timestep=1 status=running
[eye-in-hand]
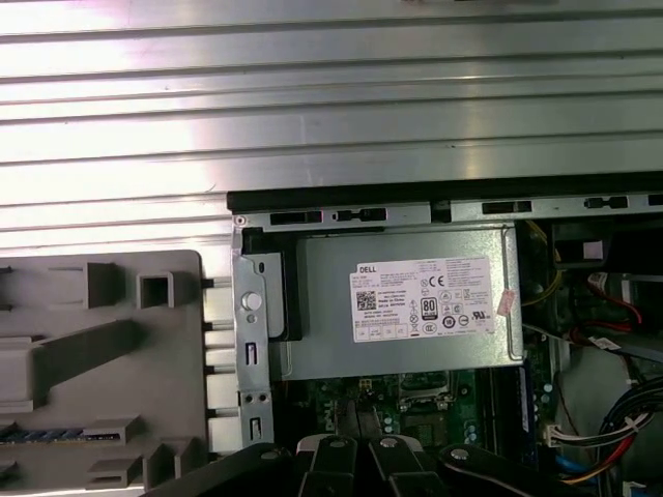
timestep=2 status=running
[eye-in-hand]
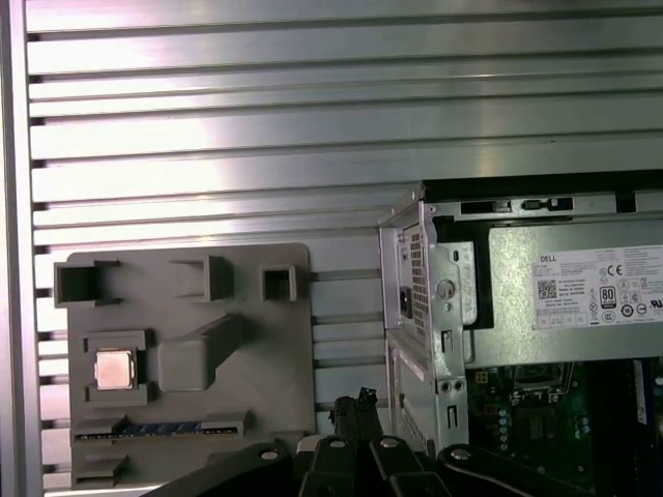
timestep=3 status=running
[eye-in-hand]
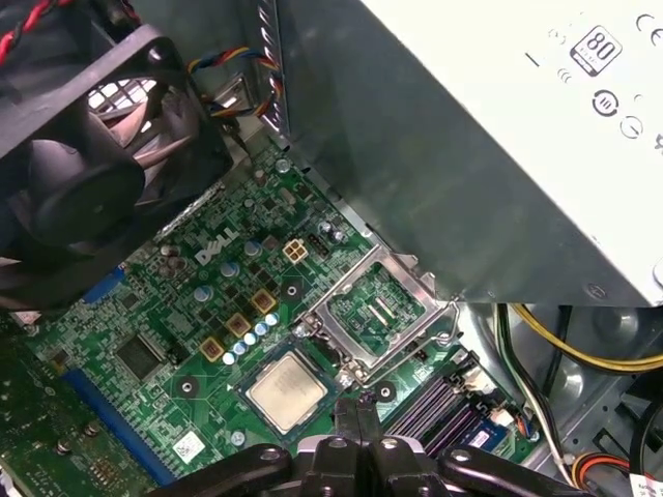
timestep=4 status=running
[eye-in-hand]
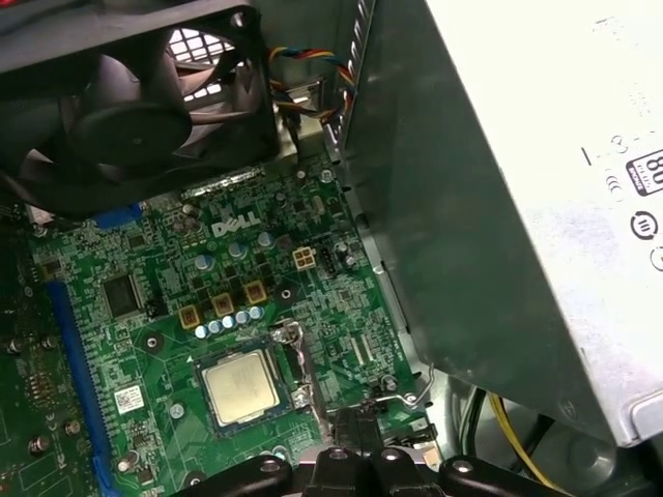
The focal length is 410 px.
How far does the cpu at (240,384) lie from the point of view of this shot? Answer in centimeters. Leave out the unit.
21.1
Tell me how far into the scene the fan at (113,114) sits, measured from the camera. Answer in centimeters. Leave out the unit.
11.8
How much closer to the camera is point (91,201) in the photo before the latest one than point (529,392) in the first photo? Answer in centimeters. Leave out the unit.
21.3
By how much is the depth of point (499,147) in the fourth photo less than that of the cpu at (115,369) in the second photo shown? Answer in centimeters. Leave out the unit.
26.2
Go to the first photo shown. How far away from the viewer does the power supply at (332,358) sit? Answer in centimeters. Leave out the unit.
22.2
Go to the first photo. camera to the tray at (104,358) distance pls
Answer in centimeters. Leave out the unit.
32.6
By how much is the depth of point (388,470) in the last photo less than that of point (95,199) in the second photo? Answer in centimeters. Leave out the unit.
27.9
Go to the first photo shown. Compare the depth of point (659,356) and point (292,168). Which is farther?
point (292,168)
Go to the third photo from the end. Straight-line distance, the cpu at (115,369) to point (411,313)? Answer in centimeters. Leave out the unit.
25.9
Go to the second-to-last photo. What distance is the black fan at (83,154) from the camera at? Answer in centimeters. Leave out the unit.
11.4
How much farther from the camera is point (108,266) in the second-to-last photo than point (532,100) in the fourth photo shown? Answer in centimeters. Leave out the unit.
7.5
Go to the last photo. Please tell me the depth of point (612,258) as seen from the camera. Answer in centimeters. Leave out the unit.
9.0
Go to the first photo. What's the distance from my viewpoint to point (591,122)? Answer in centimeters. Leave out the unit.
39.2
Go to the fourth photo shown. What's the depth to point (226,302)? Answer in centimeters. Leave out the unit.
21.5
